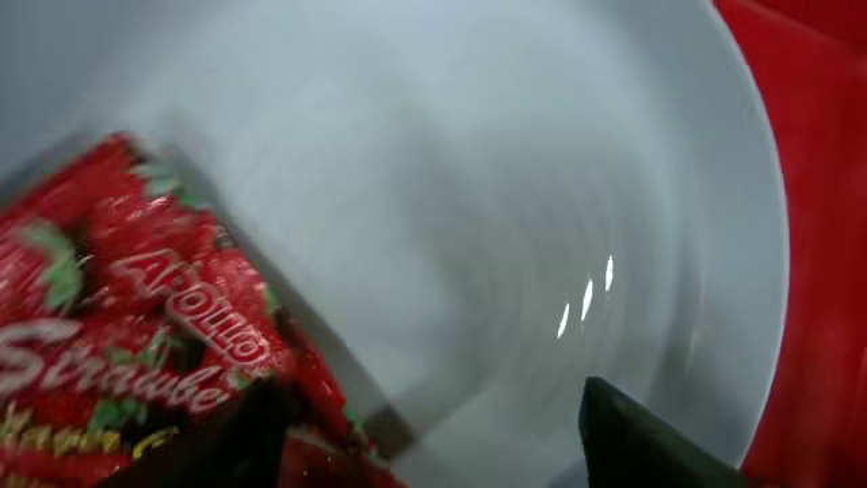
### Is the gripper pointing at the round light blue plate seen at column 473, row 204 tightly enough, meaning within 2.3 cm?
No

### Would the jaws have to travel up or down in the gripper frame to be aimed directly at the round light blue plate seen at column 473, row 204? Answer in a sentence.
In the end effector's frame, pointing straight at the round light blue plate seen at column 473, row 204 requires the gripper to move up.

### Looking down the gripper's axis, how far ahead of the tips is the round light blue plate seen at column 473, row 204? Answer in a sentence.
Along where the gripper points, the separation between its tips and the round light blue plate seen at column 473, row 204 is 34 mm.

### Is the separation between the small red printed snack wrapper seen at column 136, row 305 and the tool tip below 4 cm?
No

